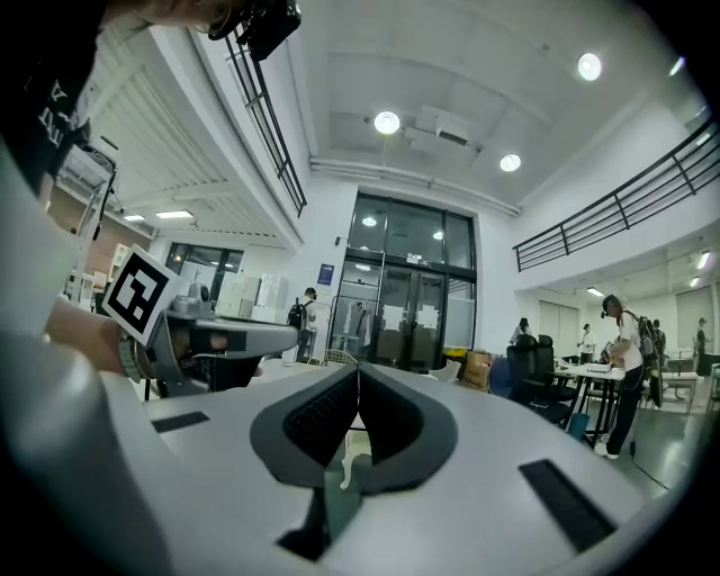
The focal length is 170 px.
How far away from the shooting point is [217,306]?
2.87 metres

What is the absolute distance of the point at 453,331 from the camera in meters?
3.74

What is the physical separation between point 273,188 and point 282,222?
2.409ft

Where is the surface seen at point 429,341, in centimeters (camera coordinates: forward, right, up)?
(364.1, 157.0, -135.8)

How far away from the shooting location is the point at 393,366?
137.82 inches

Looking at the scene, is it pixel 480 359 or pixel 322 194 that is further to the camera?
pixel 322 194

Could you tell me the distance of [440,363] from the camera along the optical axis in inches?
138.71

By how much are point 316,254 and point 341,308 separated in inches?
51.60

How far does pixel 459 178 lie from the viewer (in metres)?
4.16

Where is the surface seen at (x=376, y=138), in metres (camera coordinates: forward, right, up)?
(3.667, 0.406, 3.746)

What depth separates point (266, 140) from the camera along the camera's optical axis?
1812 millimetres

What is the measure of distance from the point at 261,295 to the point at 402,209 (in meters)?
4.00

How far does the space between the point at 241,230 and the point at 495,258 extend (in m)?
6.40

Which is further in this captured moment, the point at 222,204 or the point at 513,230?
the point at 513,230

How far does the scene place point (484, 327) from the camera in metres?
3.44

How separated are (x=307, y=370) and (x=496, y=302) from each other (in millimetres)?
4529

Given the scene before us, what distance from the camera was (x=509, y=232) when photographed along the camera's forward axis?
398.1cm

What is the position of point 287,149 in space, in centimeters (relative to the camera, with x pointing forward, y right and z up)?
(256.1, -137.0, 249.4)

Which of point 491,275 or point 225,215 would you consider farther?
point 491,275

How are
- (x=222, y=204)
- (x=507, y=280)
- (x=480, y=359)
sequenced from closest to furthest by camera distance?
(x=222, y=204) → (x=480, y=359) → (x=507, y=280)

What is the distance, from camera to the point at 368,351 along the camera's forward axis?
11.584ft

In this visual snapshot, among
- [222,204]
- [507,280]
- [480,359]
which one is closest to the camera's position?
[222,204]

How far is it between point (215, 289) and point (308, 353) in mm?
2972
